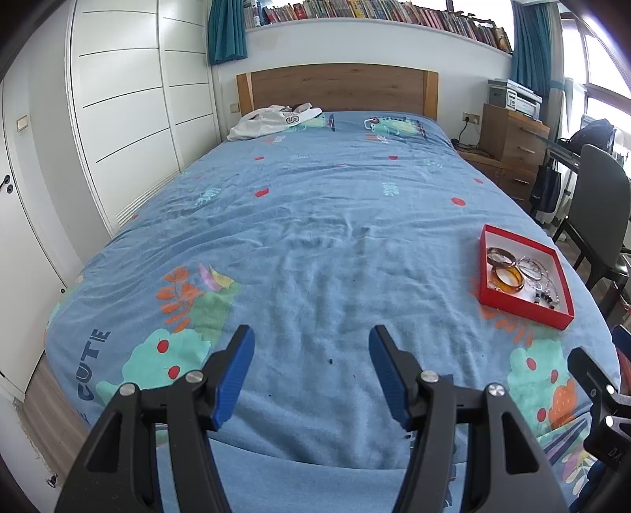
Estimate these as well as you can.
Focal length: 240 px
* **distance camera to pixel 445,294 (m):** 0.330
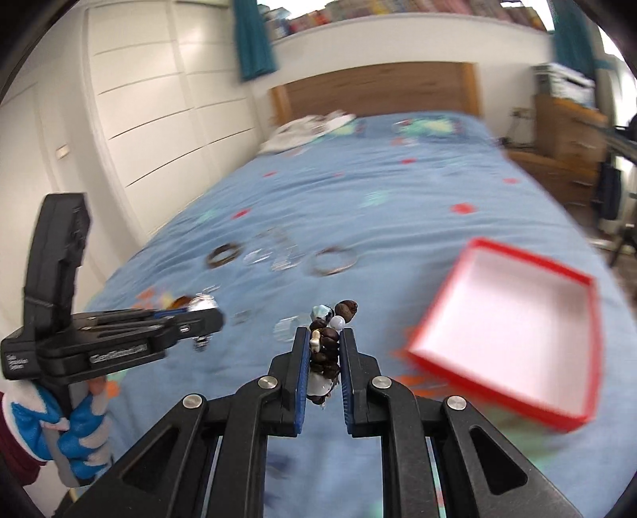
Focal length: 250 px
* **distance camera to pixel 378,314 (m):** 0.283
